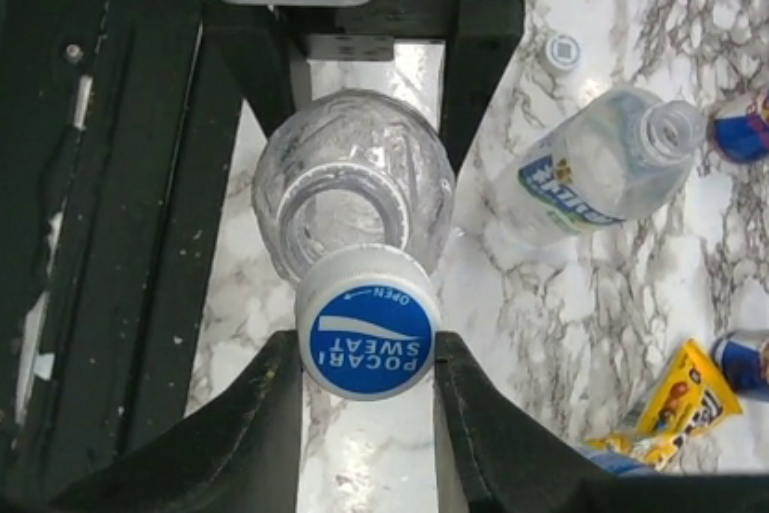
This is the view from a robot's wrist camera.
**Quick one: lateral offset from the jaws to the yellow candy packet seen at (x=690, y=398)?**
right 21.0 centimeters

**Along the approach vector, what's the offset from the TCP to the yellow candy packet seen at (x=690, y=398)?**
roughly 16.8 centimeters

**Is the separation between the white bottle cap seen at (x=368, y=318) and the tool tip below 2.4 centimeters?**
yes

